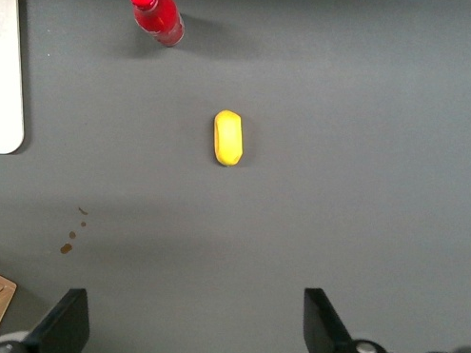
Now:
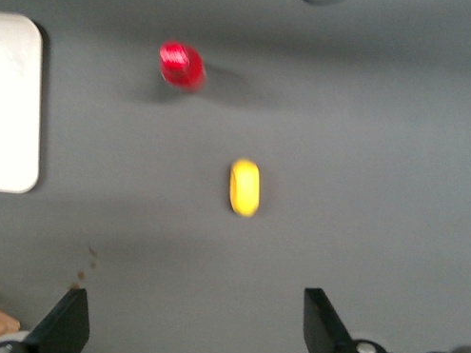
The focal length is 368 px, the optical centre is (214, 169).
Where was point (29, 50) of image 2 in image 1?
[6, 10]
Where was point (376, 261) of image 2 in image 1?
[364, 207]
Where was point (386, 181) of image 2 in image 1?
[371, 126]
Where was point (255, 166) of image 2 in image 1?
[237, 116]
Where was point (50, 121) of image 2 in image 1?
[32, 81]
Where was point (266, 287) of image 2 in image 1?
[256, 239]
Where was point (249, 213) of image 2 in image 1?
[234, 163]
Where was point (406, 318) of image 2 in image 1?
[397, 263]
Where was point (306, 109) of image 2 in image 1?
[287, 56]
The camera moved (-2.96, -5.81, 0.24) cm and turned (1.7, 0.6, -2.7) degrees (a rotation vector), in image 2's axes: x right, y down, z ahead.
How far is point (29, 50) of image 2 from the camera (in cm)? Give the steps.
Match in image 1: (6, 10)
Lens distortion: small
Without the rotation = (6, 10) rotated by (-1.7, -0.6, 2.7) degrees = (11, 12)
Disparity in y = 12 - 50 = -38 px
Pixels from centre = 12 - 169 = -157 px
Depth = (focal length × move down - pixels from centre × move ahead) / disparity = (368 × (-5.81) - (-157) × 0.24) / (-38) = (-2138.08 - (-37.68)) / (-38) = -2100.4 / (-38) = 55.3 cm
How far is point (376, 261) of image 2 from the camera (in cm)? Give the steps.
Match in image 1: (364, 207)
Lens distortion: small
Without the rotation = (364, 207) rotated by (-1.7, -0.6, 2.7) degrees = (358, 225)
Disparity in y = 225 - 261 = -36 px
Pixels from centre = 225 - 169 = 56 px
Depth = (focal length × move down - pixels from centre × move ahead) / disparity = (368 × (-5.81) - 56 × 0.24) / (-36) = (-2138.08 - 13.44) / (-36) = -2151.52 / (-36) = 59.8 cm
